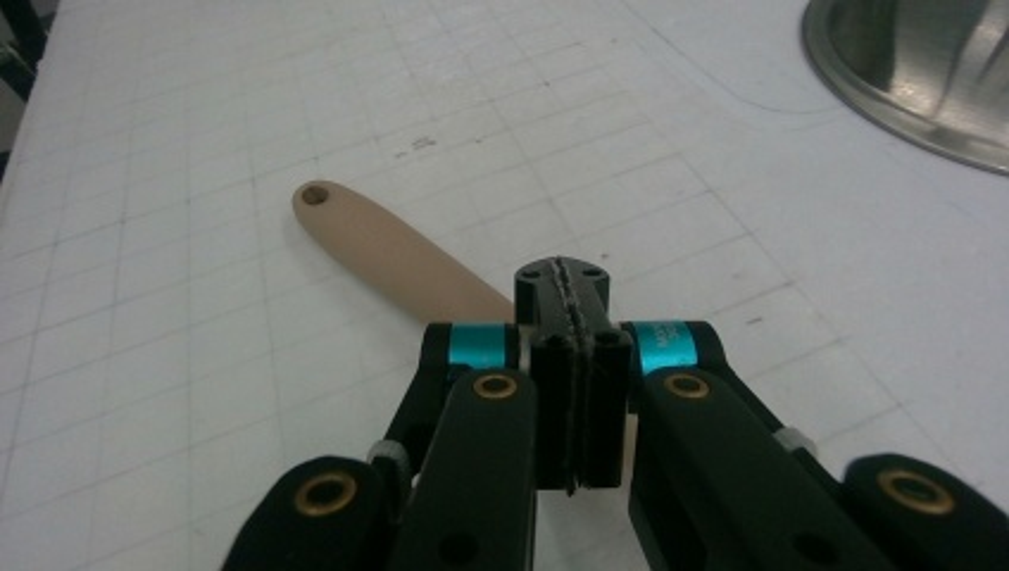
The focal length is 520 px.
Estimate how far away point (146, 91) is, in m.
0.23
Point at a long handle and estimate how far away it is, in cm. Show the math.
Position in the image: (372, 243)
Edges: (379, 288), (419, 234)
Size in pixels = √((419 - 379)² + (288 - 234)²) = 67 px
Real size ≈ 2.0 cm
Distance = focal length × real size / size in pixels = 520 × 2.0 / 67 = 15.5 cm
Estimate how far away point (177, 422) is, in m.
0.14
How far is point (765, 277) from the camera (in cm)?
14.1
